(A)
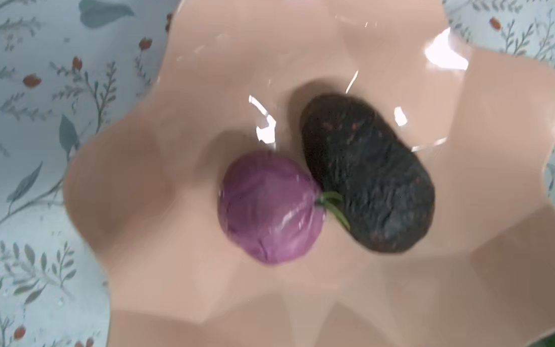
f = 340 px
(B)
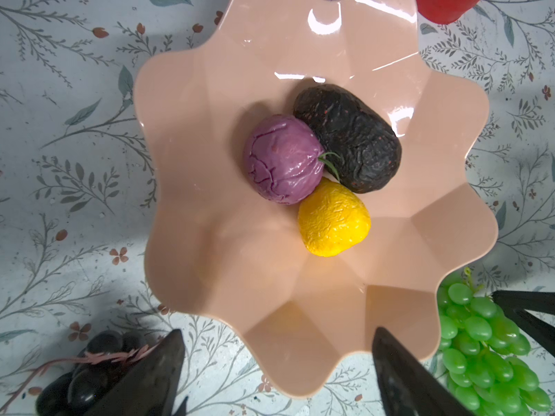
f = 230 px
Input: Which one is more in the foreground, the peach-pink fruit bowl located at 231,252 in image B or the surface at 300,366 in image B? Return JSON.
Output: {"value": "surface at 300,366 in image B"}
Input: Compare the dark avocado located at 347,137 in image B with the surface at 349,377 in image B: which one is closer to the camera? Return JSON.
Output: {"value": "dark avocado located at 347,137 in image B"}
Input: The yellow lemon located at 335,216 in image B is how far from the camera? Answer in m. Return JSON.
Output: {"value_m": 0.158}
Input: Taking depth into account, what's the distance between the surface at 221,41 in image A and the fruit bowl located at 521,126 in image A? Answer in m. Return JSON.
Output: {"value_m": 0.162}
